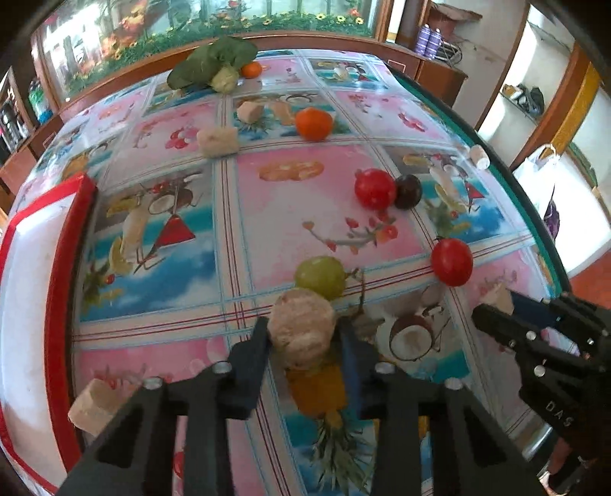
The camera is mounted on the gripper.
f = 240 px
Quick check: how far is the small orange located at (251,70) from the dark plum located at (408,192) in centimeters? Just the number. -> 31.5
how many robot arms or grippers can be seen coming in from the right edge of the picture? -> There is one, a black one at the lower right.
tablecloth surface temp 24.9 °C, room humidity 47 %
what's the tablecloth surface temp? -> 24.9 °C
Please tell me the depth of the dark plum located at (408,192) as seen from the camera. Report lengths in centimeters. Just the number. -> 15.7
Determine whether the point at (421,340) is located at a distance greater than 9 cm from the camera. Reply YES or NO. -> YES
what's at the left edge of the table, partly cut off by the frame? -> It's a white tray or board with a red rim.
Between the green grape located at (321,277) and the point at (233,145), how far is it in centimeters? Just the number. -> 13.4
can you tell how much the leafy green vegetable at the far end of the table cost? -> No, the photo doesn't show what it cost.
